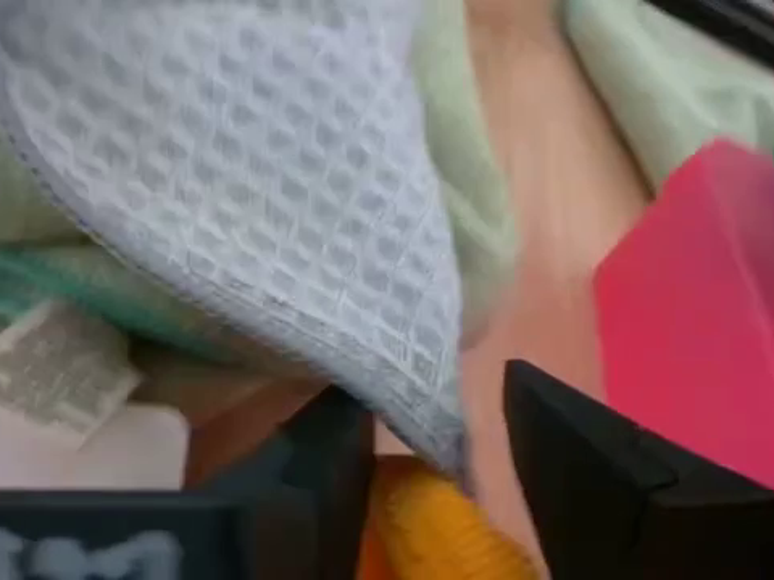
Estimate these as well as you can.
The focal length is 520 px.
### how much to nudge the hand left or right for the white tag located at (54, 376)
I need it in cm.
left 7.4

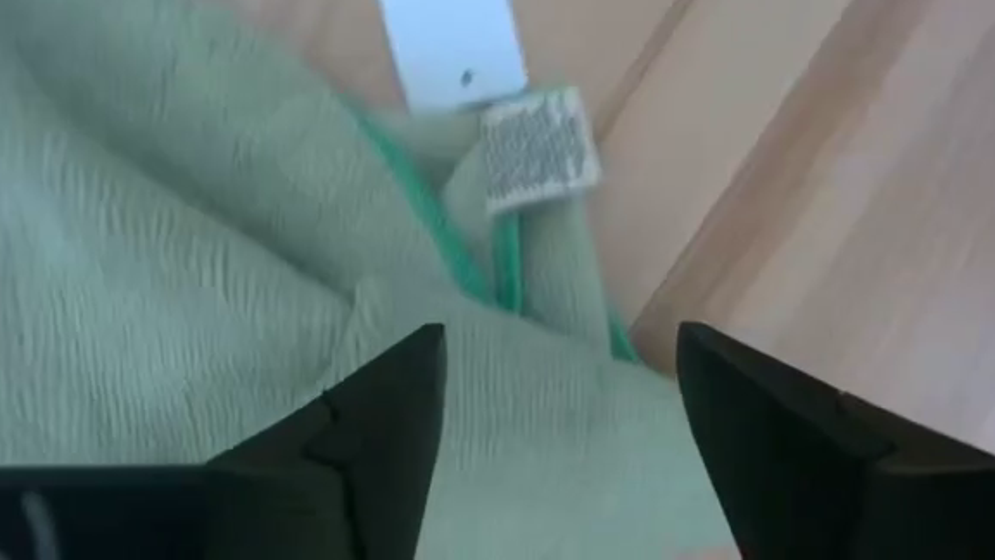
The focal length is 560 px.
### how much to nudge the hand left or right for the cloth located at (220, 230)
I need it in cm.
left 8.3

